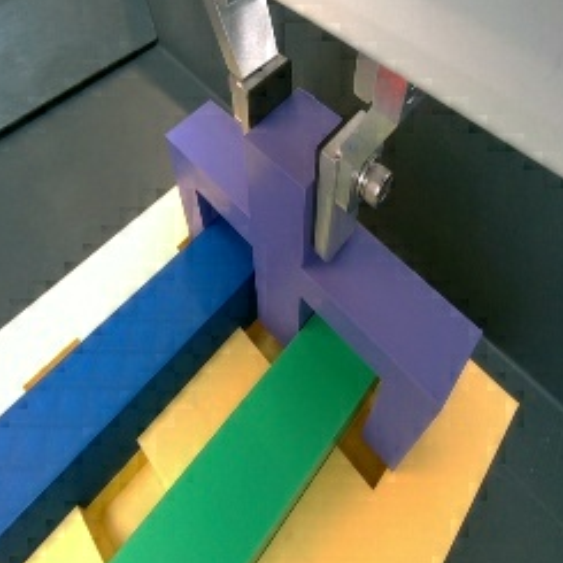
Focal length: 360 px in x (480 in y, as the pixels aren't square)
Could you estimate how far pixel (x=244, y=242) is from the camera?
20.1 cm
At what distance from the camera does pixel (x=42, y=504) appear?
14.7 cm
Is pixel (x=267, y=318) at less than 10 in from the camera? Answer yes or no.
Yes
